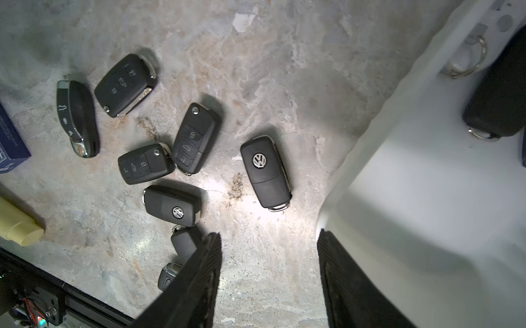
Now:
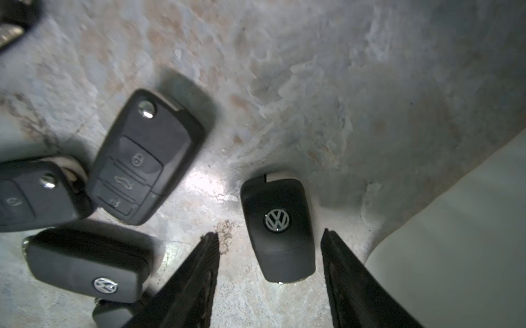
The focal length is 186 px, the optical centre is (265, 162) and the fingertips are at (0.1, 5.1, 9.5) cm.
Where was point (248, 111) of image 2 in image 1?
[241, 107]
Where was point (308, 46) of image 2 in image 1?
[265, 69]
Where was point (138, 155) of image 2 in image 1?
[192, 133]
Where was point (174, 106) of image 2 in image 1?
[206, 108]
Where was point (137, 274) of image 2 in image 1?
[193, 206]
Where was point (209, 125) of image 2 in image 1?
[223, 116]
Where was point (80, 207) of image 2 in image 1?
[168, 167]
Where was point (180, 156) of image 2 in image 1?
[210, 131]
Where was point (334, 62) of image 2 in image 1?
[279, 73]
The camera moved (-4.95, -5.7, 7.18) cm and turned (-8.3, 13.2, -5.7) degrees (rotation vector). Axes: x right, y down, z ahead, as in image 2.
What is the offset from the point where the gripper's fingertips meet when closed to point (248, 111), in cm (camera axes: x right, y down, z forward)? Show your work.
In image 1: (241, 107)
Lens distortion: small
Corrected for the turn = (241, 107) rotated by (8.3, -13.2, 5.7) degrees = (200, 67)
Parallax in x = 200 - 248 = -48 px
Pixels from centre = 200 - 265 = -65 px
Depth = (focal length · move right - pixels from centre · move ahead) / parallax = (186 · (-4.95) - (-65) · 7.18) / (-48) = (-920.7 - (-466.7)) / (-48) = -454 / (-48) = 9.5 cm
Right of the camera ≈ -0.8 cm
Down from the camera ≈ -2.4 cm
Offset = (right, down, depth) - fingertips = (-0.8, -2.4, 9.5) - (0.1, 5.1, 9.5) = (-0.9, -7.5, 0.0) cm
Is that point where the fingertips would close? no
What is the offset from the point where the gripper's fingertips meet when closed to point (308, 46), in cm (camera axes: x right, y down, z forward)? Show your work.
In image 1: (265, 69)
Lens distortion: small
Corrected for the turn = (265, 69) rotated by (8.3, -13.2, 5.7) degrees = (231, 28)
Parallax in x = 231 - 308 = -77 px
Pixels from centre = 231 - 265 = -34 px
Depth = (focal length · move right - pixels from centre · move ahead) / parallax = (186 · (-4.95) - (-34) · 7.18) / (-77) = (-920.7 - (-244.12)) / (-77) = -676.58 / (-77) = 8.8 cm
Right of the camera ≈ 2.1 cm
Down from the camera ≈ -5.1 cm
Offset = (right, down, depth) - fingertips = (2.1, -5.1, 8.8) - (0.1, 5.1, 9.5) = (2.0, -10.2, -0.7) cm
Is that point where the fingertips would close? no
